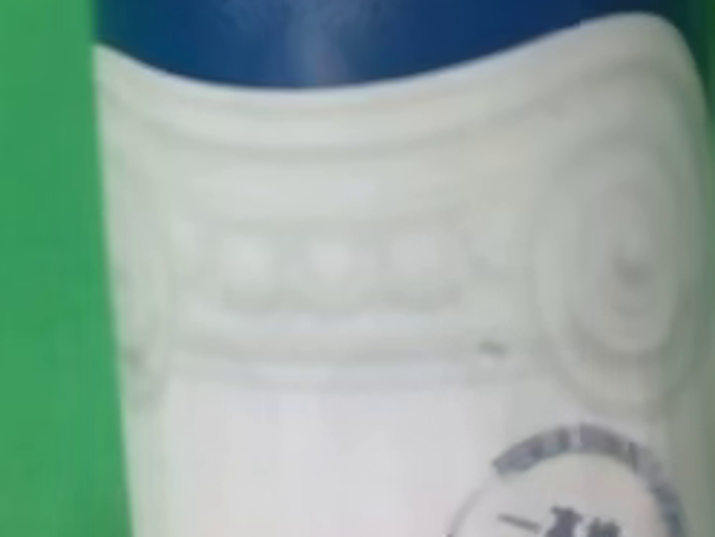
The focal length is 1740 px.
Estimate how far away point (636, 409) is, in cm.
12.3
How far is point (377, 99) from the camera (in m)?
0.12
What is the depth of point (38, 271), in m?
0.17
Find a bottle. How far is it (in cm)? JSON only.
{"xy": [414, 196], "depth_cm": 12.0}
